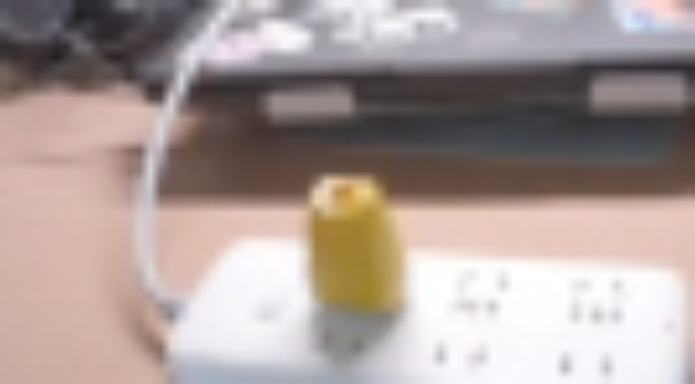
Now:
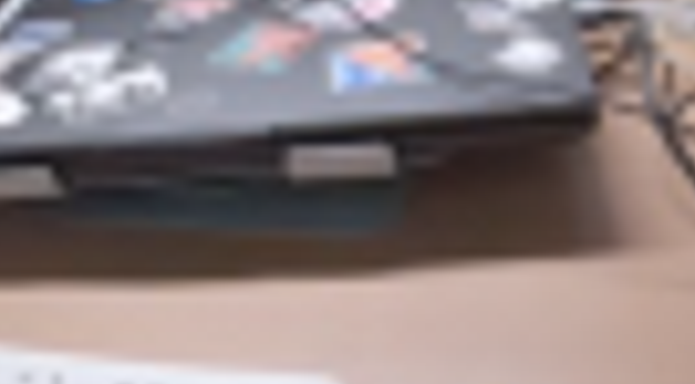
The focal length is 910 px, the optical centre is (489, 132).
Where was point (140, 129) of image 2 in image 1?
[445, 56]
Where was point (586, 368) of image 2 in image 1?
out of view
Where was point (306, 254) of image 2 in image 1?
[591, 181]
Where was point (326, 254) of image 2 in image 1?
[610, 182]
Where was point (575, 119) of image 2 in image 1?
out of view
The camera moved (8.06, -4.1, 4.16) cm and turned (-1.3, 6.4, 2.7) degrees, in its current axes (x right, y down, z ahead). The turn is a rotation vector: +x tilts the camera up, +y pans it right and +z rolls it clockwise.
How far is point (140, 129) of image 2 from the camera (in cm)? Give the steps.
Match in image 1: (445, 56)
Lens distortion: too large to triangulate
Depth by eye ≈ 37.0 cm
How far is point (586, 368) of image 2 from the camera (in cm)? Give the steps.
Match in image 1: out of view, so can't triangulate
Depth by eye ≈ 32.2 cm
